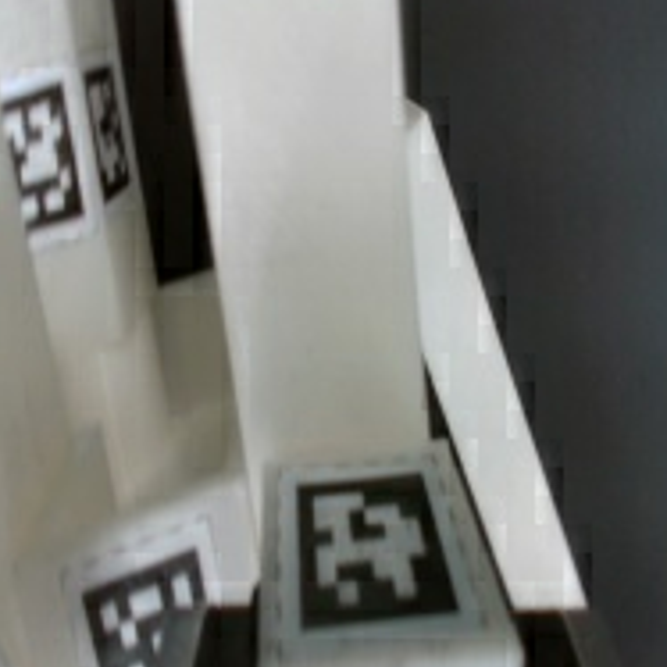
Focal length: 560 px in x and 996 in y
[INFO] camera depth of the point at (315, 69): 8.3 cm
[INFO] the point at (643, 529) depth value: 21.8 cm
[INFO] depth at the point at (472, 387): 17.0 cm
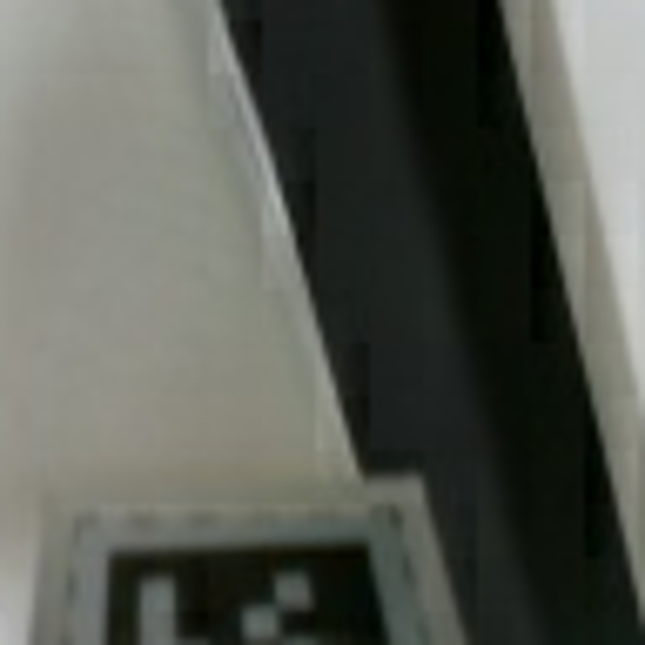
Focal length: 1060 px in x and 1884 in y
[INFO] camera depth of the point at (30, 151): 12.0 cm
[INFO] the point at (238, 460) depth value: 13.2 cm
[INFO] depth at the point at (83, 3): 11.8 cm
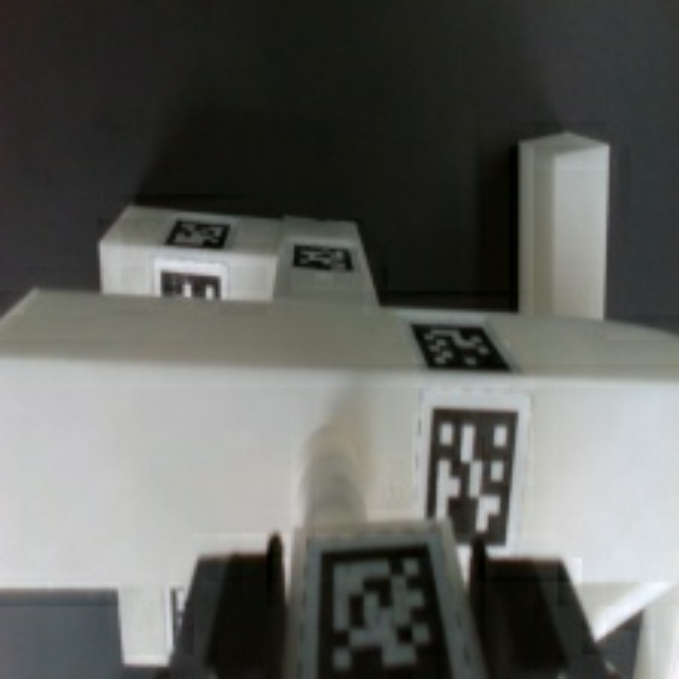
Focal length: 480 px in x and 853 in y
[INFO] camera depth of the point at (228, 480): 10.4 cm
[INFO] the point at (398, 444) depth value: 10.3 cm
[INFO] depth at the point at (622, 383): 10.5 cm
